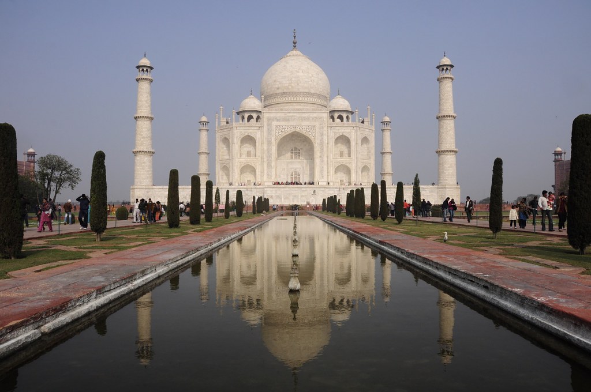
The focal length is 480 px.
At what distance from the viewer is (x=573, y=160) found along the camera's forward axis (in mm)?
7809

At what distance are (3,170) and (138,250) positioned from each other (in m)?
2.37

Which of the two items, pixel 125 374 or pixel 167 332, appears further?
pixel 167 332

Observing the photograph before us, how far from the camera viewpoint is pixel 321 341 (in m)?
3.23

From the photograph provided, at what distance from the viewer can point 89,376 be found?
265cm

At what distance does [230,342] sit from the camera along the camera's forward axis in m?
3.23

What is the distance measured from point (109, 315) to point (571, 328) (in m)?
3.56

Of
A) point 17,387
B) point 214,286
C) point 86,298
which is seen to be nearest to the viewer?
point 17,387

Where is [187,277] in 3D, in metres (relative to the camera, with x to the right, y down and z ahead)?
(-1.38, 1.04, 6.11)

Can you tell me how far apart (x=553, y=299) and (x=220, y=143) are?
47.5m

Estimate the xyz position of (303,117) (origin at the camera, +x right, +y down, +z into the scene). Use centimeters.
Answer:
(77, -778, 4766)

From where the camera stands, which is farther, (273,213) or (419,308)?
(273,213)

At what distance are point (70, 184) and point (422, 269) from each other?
137ft

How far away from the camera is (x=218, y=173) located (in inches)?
1971

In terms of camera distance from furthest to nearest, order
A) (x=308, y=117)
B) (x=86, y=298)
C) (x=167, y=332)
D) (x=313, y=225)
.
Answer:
(x=308, y=117) > (x=313, y=225) > (x=86, y=298) > (x=167, y=332)

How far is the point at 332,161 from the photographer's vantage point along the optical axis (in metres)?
48.0

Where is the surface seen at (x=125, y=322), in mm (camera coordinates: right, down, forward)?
(-1357, 1011, 3826)

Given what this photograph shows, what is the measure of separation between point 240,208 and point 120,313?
78.0ft

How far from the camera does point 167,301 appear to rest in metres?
4.63

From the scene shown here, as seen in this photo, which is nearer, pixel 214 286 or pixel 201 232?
pixel 214 286

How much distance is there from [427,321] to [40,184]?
44041 mm

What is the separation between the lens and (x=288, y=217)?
25.7 m

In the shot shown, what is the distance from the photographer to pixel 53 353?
10.1 ft
